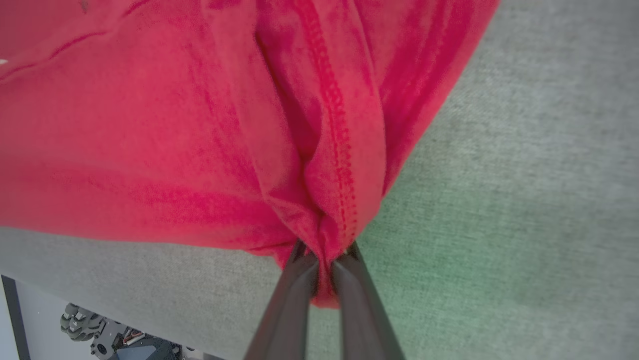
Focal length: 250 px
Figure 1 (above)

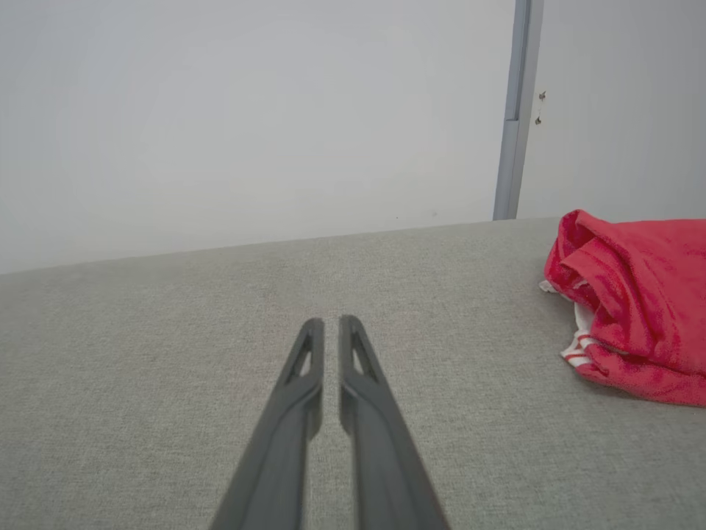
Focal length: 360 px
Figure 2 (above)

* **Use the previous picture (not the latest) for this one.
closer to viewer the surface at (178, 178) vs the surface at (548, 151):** the surface at (548, 151)
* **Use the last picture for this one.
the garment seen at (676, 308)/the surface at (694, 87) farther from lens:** the surface at (694, 87)
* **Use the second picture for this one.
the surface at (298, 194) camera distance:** 0.626 m
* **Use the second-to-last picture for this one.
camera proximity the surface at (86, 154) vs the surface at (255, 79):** the surface at (255, 79)
